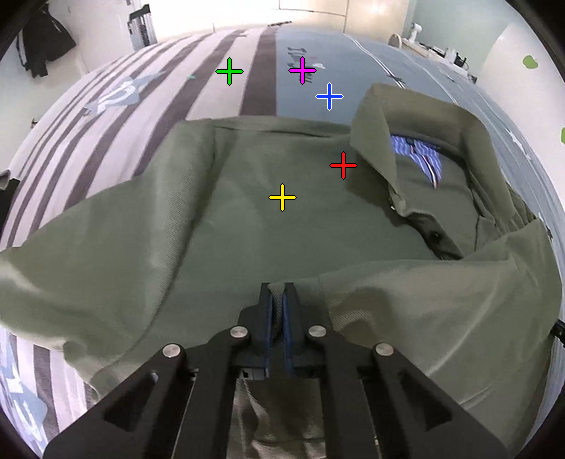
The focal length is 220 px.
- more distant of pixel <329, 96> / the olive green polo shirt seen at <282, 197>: Pixel <329, 96>
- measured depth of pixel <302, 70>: 23.8 centimeters
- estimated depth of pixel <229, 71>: 23.1 centimeters
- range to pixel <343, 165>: 16.5 centimeters
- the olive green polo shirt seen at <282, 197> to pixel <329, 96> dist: 16.2 centimeters
